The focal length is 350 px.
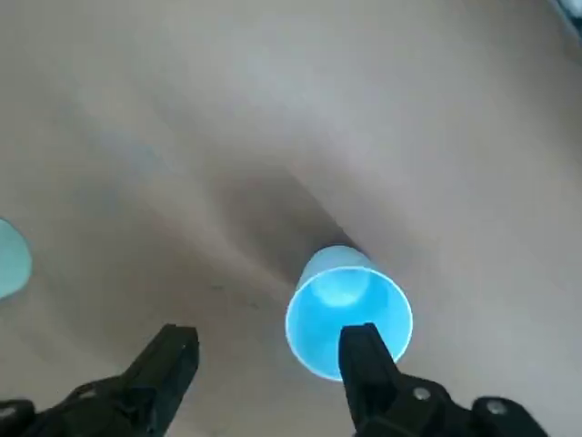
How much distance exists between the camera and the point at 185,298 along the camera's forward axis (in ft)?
0.98

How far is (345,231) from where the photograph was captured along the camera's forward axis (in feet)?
0.93

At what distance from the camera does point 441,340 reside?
298mm

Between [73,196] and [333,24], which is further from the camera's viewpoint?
[73,196]

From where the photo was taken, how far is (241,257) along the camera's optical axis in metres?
0.29

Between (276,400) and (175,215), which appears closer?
(175,215)

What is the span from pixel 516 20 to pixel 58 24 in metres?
0.33

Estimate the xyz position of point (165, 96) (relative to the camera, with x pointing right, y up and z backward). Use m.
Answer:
(-0.098, 0.096, -0.267)

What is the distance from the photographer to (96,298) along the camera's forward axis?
0.30 meters

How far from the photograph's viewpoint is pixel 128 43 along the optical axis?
260mm

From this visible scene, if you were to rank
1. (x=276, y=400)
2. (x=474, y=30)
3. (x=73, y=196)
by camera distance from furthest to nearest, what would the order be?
(x=276, y=400) → (x=73, y=196) → (x=474, y=30)

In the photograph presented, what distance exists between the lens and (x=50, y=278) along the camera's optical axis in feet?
0.98

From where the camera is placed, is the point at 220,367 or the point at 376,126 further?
the point at 220,367

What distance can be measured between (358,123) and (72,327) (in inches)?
11.81

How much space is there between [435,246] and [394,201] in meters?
0.05

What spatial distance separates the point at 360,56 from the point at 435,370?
0.27 m

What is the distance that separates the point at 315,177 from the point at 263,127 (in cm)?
5.5

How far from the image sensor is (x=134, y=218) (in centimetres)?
28.7

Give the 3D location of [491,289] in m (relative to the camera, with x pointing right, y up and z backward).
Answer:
(0.162, -0.056, -0.287)

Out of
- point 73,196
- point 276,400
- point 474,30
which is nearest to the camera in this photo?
point 474,30

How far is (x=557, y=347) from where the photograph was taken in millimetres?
294

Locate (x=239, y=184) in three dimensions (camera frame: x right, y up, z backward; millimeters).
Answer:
(-43, 30, -278)

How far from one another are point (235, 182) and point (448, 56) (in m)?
0.18
